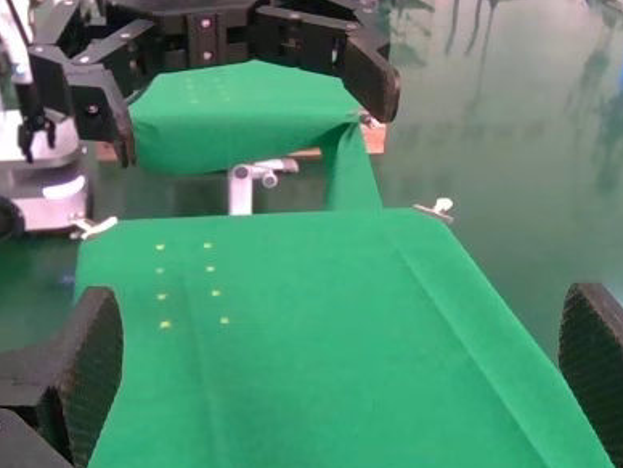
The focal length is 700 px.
Operator: Relative to the camera, is the surface at column 344, row 327 nearer than the surface at column 150, row 246? (yes/no)
Robot: yes
Operator: Quick one: depth of the surface at column 309, row 436?
Robot: The surface at column 309, row 436 has a depth from the camera of 28.9 inches.
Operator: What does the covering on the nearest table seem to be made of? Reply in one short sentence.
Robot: It seems to be made of fabric.
Operator: How far is the green cloth at pixel column 321, row 354 from me, looking through this camera?
Robot: The camera is separated from the green cloth at pixel column 321, row 354 by 33.4 inches.
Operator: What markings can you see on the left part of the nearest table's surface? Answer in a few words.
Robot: Small yellow marks in two columns
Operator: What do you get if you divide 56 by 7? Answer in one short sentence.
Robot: Dividing 56 by 7 gives 8.
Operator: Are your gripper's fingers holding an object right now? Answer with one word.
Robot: No
